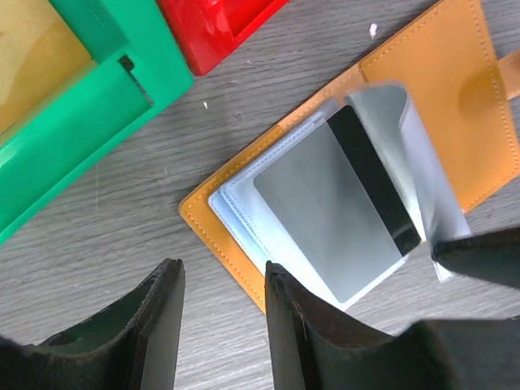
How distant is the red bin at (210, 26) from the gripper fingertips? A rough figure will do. It's 9cm.
